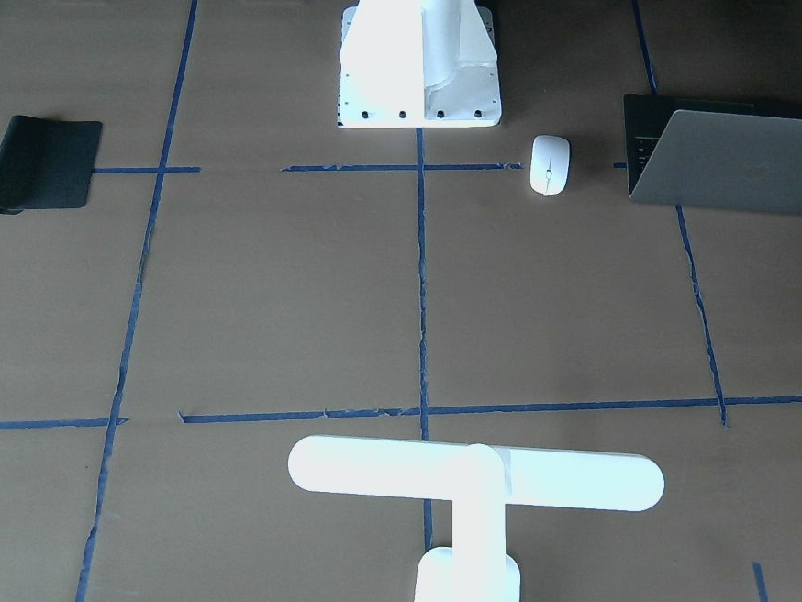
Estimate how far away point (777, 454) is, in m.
0.834
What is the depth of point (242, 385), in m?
0.841
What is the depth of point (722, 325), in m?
0.910
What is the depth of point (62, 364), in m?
0.842
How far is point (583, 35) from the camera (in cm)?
113.1
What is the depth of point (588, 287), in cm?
92.3
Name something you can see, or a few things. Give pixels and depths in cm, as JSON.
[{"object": "black mouse pad", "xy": [72, 146], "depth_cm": 98.3}, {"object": "white computer mouse", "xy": [549, 174], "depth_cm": 97.3}, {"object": "white desk lamp", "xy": [467, 595], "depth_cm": 42.5}]
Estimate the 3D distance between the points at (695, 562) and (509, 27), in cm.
92.1
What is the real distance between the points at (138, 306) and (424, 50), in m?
0.557
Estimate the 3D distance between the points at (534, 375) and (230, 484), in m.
0.414
